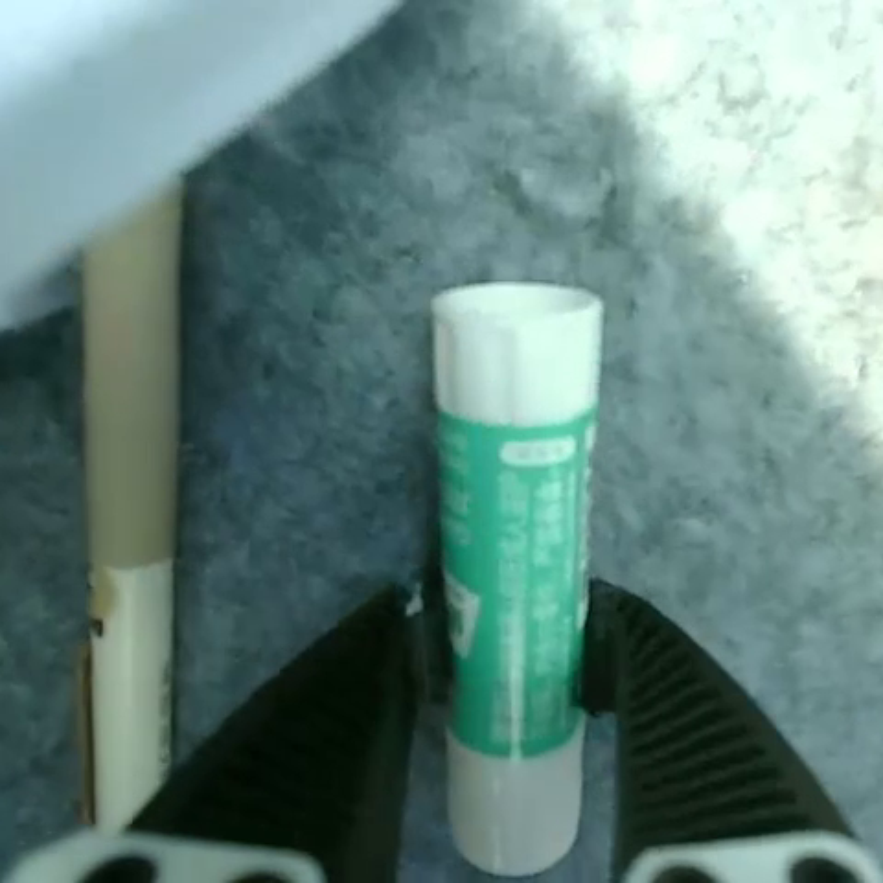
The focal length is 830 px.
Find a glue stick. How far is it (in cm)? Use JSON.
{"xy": [517, 348], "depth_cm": 8.5}
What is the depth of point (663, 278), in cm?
10.4
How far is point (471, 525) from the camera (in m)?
0.10
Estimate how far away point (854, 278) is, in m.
0.10
